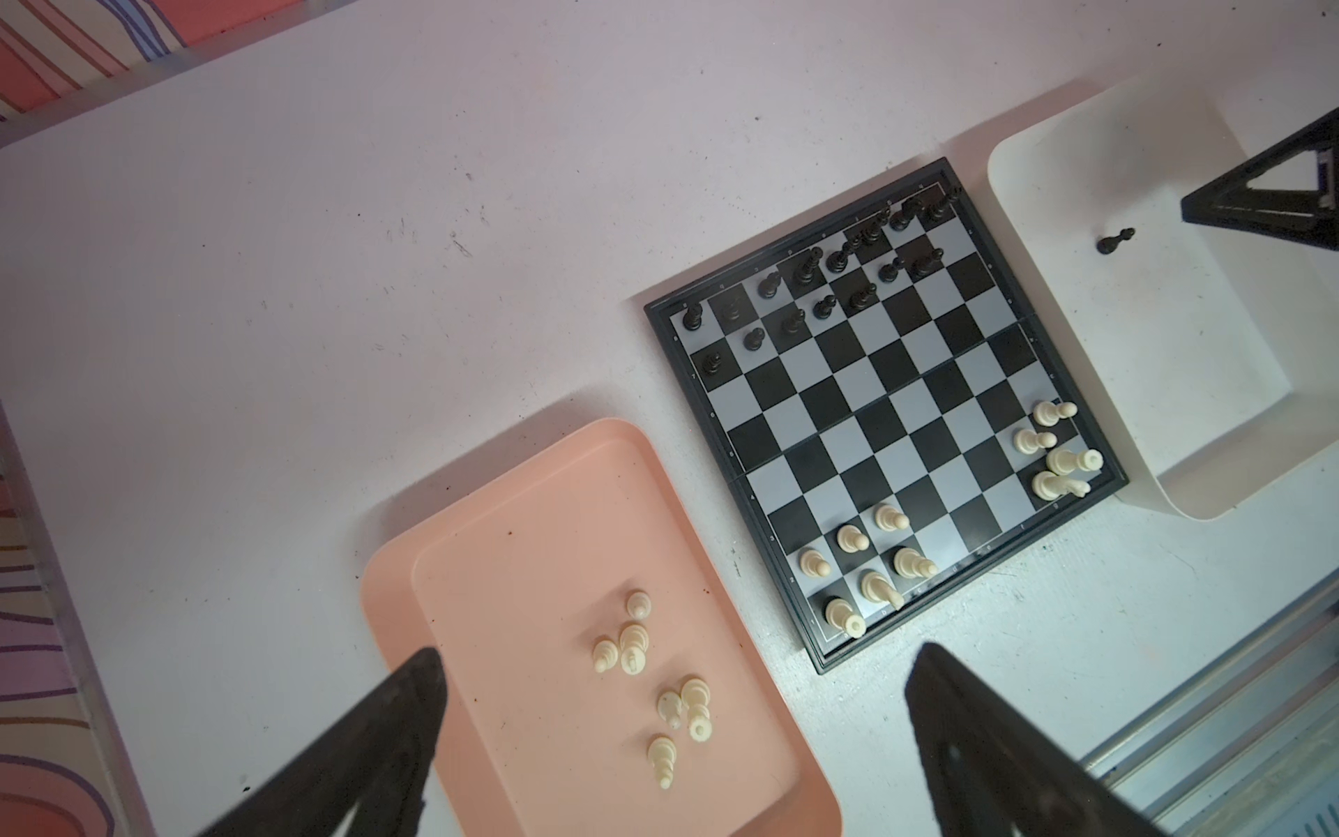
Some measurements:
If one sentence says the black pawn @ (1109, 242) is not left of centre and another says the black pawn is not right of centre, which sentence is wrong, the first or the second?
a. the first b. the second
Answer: b. the second
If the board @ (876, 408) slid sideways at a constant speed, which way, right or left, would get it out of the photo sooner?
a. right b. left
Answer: a. right
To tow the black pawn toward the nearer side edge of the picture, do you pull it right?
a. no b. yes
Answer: b. yes
